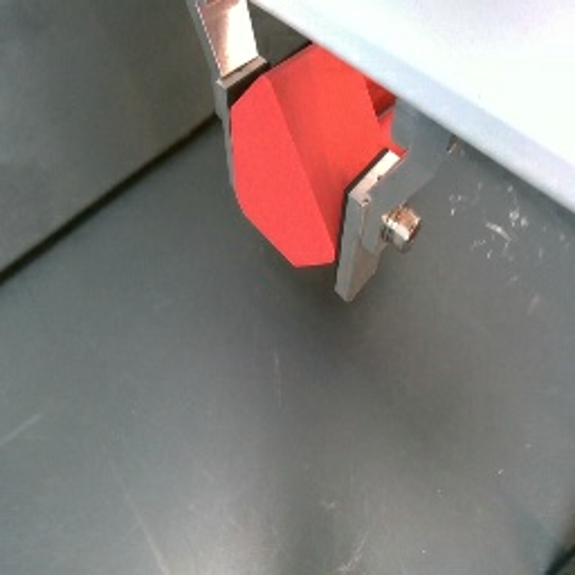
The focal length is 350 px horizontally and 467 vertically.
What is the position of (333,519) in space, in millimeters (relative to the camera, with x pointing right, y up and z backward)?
(21, -70, -139)

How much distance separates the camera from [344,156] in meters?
0.125

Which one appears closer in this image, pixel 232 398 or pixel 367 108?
pixel 367 108

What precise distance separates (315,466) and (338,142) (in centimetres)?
9.8

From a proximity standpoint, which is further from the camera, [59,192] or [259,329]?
[59,192]

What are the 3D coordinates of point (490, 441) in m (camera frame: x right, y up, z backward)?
(0.090, -0.050, -0.149)

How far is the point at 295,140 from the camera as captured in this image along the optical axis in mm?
115

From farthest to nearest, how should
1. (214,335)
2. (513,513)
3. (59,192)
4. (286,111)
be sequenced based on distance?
1. (59,192)
2. (214,335)
3. (513,513)
4. (286,111)

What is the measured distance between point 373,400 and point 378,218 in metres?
0.077

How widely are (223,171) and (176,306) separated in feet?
0.260

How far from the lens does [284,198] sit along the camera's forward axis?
130 mm

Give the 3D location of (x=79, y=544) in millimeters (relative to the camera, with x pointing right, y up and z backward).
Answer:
(-80, -77, -138)

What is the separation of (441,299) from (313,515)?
0.103 metres

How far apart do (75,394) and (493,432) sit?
7.52 inches

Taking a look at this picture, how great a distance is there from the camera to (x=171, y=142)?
23.0 centimetres

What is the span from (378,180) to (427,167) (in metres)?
0.017

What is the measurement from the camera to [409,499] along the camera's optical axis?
0.462 ft

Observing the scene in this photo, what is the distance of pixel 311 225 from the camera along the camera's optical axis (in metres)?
0.127

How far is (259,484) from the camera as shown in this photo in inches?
5.73

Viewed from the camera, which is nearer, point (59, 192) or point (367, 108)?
point (367, 108)

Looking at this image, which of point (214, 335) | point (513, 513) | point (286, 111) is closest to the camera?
point (286, 111)

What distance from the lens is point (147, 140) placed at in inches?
8.71

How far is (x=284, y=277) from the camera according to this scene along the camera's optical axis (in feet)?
0.625
